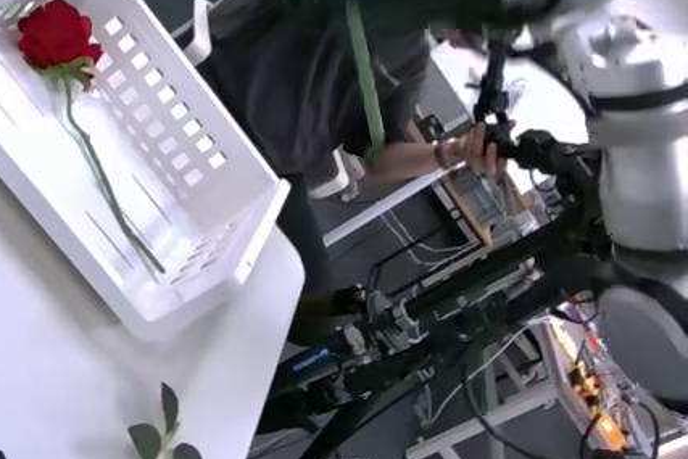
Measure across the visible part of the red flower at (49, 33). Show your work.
True size ≈ 7.2 cm
Edges: (21, 34), (90, 32)
Size in pixels = √((90 − 21)² + (34 − 32)²) = 69 px
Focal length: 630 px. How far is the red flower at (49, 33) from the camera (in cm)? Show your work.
Depth = focal length × true size / size in pixels = 630 × 7.2 / 69 = 65.7 cm
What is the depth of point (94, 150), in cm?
68.3
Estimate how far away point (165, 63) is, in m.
0.763
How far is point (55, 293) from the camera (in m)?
0.537
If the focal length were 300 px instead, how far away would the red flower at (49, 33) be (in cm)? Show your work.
Depth = focal length × true size / size in pixels = 300 × 7.2 / 69 = 31.3 cm
